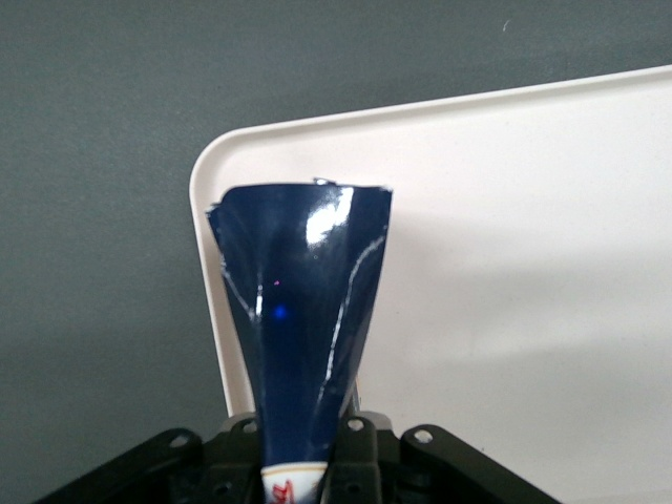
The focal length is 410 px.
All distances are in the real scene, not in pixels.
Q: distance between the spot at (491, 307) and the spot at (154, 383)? 18.9 centimeters
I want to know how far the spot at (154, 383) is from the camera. 22.7 centimeters
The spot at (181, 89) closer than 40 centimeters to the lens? Yep
